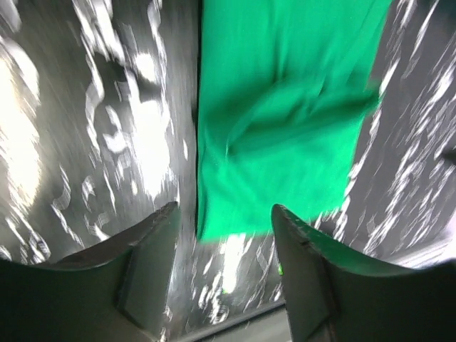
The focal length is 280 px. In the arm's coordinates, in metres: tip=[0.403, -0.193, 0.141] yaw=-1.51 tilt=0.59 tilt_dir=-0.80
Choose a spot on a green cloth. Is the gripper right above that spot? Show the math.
Green cloth: pixel (287, 99)
Going straight down, the gripper lands at: (162, 134)
Offset right in the image ~ 0.113 m
Offset up in the image ~ 0.027 m
Image right, in the arm's axes = (cos(yaw), sin(yaw)) = (cos(-1.51), sin(-1.51)) = (0.061, -0.998)
Image up, in the arm's axes = (-sin(yaw), cos(yaw)) = (0.998, 0.061)
Move = offset right * image right + offset up * image up = 0.113 * (0.061, -0.998) + 0.027 * (0.998, 0.061) = (0.034, -0.111) m
Goal = tip + move = (0.403, -0.193) + (0.034, -0.111) = (0.437, -0.304) m
Distance to move = sqrt(0.034**2 + (-0.111)**2) = 0.116 m
Lined up (within 0.02 m)? 0.116 >= 0.02, so no
